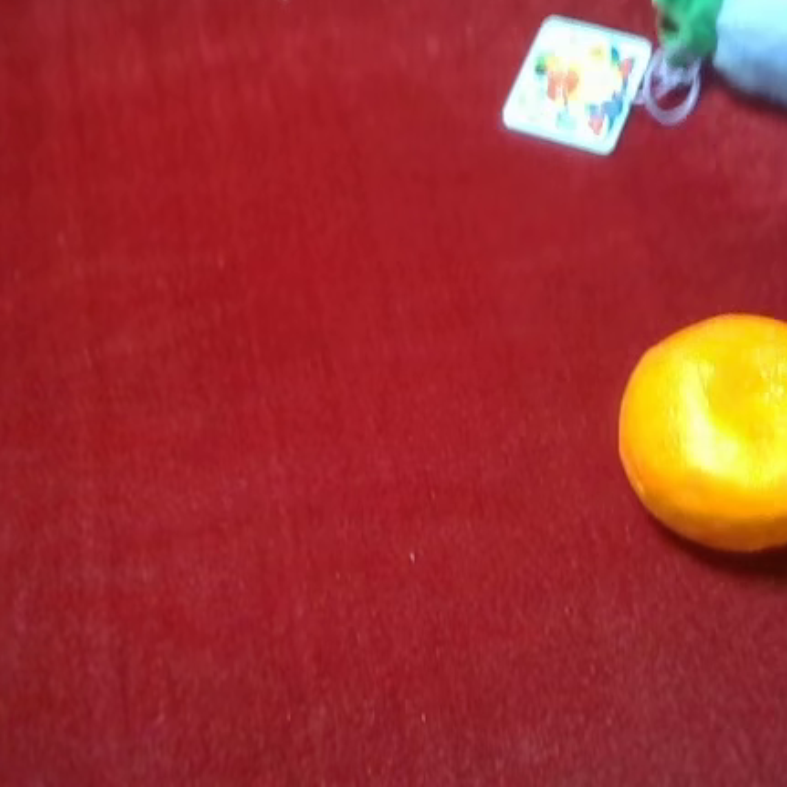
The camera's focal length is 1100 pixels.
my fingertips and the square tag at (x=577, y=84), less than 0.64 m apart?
yes
